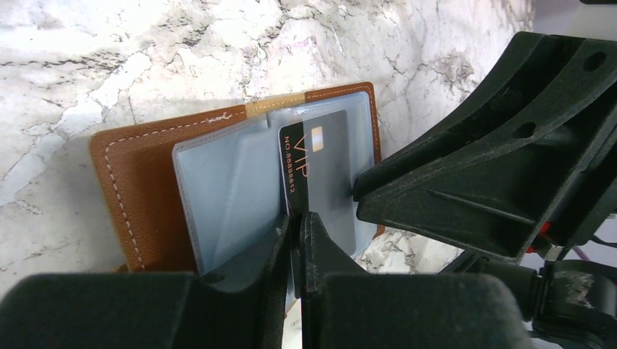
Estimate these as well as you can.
[request] Would you say the point at (178,30) or the point at (479,247) is farther from the camera?
[reply] point at (479,247)
[request] Report the depth value at the point at (280,51). In centimetres, please. Number only.
[reply] 14.9
[request] Measure the straight-line distance from the point at (25,40) to the point at (178,30). In centimetres, please. Number only.
[reply] 4.4
[request] Compute the depth difference, the point at (299,125) minus the point at (25,40). In centimetres, please. Number only.
[reply] 5.8
[request] the depth at the point at (513,215) in centimetres? Number only.
[reply] 14.5
[request] How far does the camera sit from the point at (111,187) in centimetres? Number only.
[reply] 9.1
